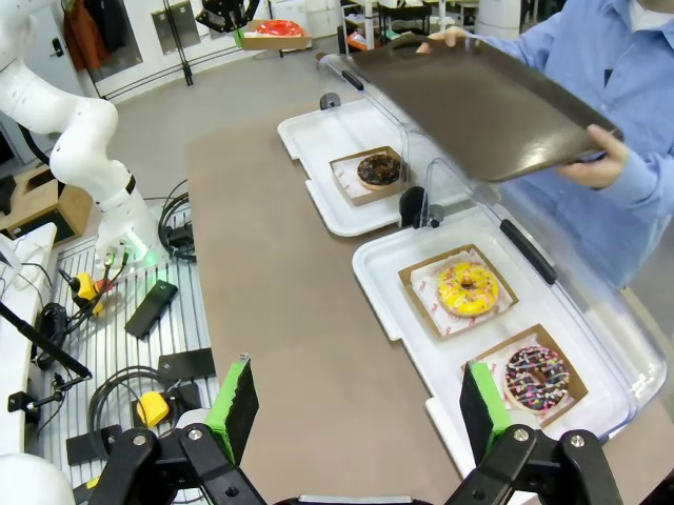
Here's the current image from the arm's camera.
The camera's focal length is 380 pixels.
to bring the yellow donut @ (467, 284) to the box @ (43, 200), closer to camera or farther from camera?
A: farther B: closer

A

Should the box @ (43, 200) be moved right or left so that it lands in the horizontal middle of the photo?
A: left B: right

B

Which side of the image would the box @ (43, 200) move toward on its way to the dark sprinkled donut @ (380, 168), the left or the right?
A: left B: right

B

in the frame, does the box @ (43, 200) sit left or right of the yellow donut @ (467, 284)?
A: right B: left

B

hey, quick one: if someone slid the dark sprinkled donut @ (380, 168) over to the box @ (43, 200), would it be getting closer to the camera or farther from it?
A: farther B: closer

A

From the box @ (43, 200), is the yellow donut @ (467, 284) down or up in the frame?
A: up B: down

B

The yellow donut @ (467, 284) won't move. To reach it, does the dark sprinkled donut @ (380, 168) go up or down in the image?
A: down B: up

A

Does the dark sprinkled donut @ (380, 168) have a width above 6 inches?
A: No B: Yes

A

